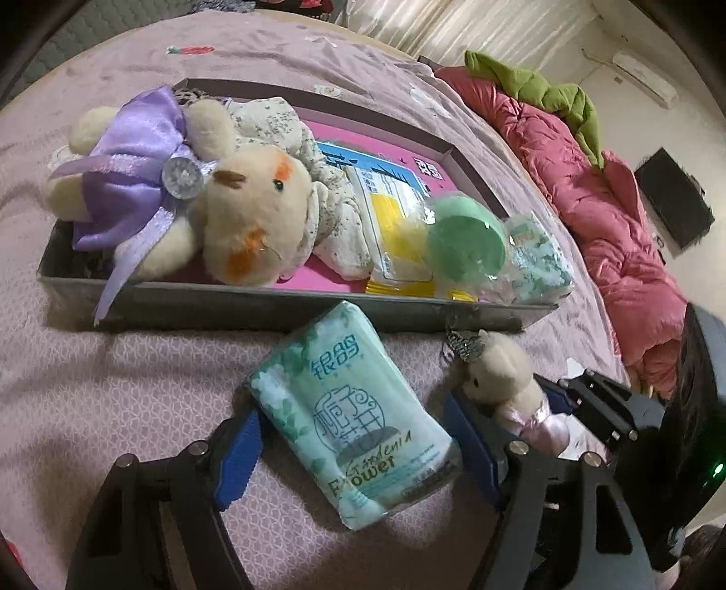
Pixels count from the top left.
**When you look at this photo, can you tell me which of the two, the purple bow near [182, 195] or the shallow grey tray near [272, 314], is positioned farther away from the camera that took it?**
the shallow grey tray

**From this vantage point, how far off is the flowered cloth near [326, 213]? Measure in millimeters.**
roughly 114 mm

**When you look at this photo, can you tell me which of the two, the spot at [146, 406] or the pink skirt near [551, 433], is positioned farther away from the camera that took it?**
the pink skirt near [551, 433]

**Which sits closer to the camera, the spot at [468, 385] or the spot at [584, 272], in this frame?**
the spot at [468, 385]

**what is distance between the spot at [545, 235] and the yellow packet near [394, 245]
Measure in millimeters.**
roughly 139 mm

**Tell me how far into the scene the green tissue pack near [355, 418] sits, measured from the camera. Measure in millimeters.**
roughly 85 mm

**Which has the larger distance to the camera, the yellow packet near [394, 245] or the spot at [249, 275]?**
the yellow packet near [394, 245]

